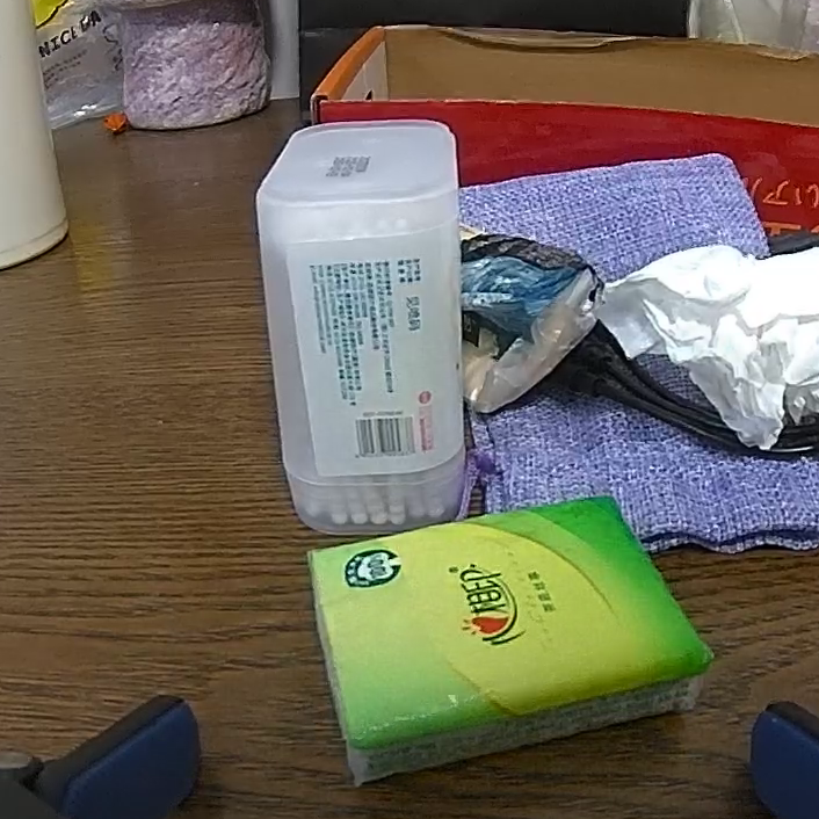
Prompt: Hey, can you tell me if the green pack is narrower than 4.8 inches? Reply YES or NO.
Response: YES

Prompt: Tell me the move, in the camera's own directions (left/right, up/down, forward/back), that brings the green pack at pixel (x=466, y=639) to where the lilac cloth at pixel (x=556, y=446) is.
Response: Right 0.8 inches, up 1.5 inches, forward 2.6 inches

